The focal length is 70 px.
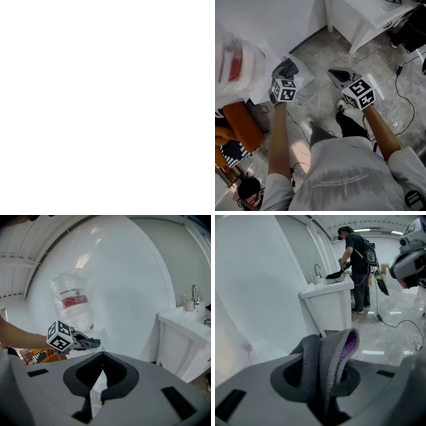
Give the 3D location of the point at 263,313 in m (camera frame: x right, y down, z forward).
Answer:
(-0.364, -0.045, 0.333)

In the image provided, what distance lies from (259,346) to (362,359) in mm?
1019

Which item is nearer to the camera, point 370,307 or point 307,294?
point 307,294

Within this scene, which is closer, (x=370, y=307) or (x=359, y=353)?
(x=359, y=353)

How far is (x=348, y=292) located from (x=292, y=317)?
1.748 ft

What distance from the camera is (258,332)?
303 mm

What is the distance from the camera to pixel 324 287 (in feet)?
1.754

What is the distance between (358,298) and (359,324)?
45.7cm

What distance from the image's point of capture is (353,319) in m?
1.211

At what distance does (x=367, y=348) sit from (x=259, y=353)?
44.02 inches

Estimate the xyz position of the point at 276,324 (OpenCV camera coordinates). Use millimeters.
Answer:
(-321, 26, 420)

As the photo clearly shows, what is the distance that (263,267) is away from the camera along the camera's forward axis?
29.0 cm

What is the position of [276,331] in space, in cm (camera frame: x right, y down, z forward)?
(-32.1, 8.4, 41.9)

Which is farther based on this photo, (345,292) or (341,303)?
(341,303)

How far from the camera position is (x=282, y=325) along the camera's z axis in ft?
1.536

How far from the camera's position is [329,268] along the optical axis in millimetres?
1741

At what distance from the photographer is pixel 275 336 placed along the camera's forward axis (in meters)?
0.414

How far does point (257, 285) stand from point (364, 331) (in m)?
1.344

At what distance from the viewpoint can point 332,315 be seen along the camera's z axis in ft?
2.473

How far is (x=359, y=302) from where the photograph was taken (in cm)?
111.4

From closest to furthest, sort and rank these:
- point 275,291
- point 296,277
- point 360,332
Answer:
point 275,291, point 296,277, point 360,332

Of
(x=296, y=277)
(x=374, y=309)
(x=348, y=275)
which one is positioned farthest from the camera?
(x=374, y=309)

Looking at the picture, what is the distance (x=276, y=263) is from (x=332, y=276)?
961 mm
